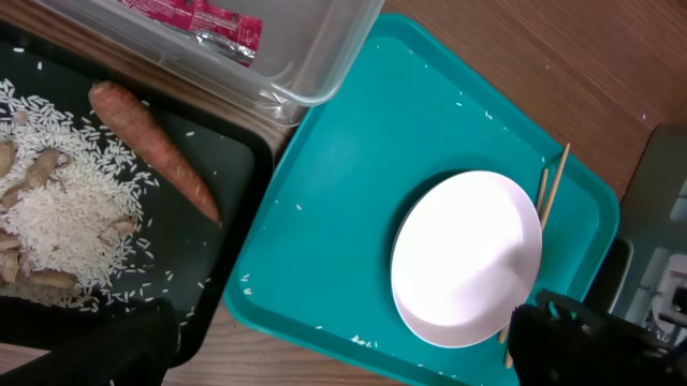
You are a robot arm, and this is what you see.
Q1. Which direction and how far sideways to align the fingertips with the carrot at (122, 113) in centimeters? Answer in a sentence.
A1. Seen from the wrist camera, the carrot is offset from the fingertips by 15.0 centimetres to the left.

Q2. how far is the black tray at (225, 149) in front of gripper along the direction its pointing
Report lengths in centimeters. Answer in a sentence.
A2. Looking down the gripper's axis, the fingertips are behind the black tray by 19.7 centimetres.

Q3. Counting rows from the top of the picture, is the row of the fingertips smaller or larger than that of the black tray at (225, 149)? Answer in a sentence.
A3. The row number is larger for the fingertips.

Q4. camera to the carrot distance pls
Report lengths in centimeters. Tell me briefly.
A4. The depth of the carrot is 23.3 centimetres.

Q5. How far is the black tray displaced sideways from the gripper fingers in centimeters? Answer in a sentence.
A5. The off-center distance of the black tray from the gripper centerline is 9.6 centimetres to the left.

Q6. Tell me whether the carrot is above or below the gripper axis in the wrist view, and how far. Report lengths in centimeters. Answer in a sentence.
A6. In the eye-in-hand camera, the up/down gap between the gripper's aim and the carrot is 1.9 centimetres up.

